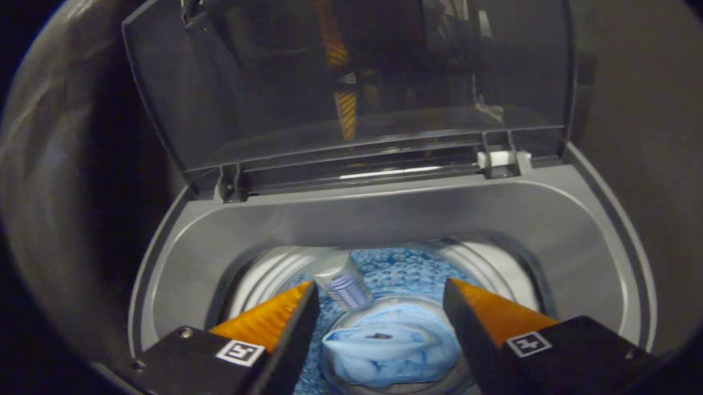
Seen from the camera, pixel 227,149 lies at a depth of 0.24 m.
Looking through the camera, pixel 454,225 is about 0.21 m away.
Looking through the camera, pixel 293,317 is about 0.11 m away.
